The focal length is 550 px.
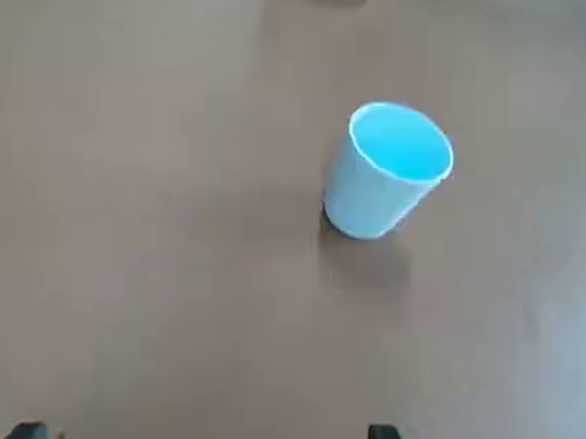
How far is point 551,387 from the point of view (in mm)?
422

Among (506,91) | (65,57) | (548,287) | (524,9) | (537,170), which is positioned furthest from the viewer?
(524,9)

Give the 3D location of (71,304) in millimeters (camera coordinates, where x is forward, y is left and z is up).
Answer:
(332, 140, -54)

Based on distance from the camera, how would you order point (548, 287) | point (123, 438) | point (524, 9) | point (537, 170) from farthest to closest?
point (524, 9) → point (537, 170) → point (548, 287) → point (123, 438)

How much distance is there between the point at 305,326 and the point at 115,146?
200mm

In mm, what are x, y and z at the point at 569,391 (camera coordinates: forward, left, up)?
(425, -208, -131)

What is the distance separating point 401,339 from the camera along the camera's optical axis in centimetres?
40.2

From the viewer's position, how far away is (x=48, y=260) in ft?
1.13

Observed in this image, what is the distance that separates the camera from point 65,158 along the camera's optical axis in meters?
0.40

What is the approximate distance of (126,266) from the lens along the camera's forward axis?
1.186 feet

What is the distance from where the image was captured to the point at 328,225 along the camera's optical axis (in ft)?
1.45

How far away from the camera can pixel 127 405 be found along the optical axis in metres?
0.31

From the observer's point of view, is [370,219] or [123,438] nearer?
[123,438]

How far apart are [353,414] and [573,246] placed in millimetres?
295

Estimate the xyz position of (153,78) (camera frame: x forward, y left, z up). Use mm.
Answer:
(475, 122, 122)

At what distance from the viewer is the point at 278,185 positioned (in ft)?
1.48

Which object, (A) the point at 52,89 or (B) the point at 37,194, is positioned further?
(A) the point at 52,89

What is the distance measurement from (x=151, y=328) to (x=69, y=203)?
11.0 centimetres

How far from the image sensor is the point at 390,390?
374mm

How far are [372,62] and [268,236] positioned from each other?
10.56 inches

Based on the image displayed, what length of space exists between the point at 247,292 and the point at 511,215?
277 millimetres

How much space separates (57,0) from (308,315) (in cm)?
36.6

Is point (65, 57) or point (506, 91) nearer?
point (65, 57)
